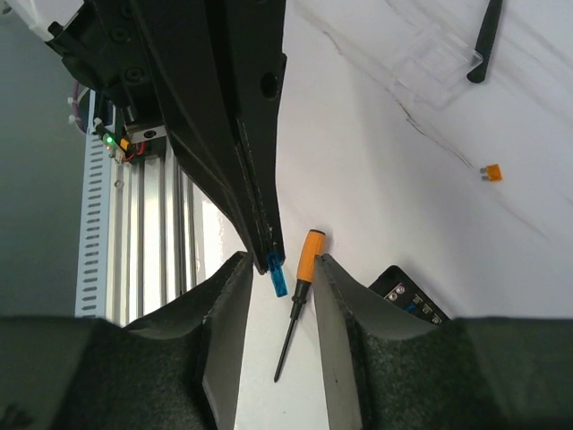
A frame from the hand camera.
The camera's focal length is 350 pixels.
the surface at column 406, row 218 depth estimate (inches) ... 15
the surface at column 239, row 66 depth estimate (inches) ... 5
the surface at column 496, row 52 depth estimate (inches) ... 17
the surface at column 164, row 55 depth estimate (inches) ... 5
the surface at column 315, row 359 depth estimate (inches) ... 14
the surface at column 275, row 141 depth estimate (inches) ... 6
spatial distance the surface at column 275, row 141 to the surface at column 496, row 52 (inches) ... 17
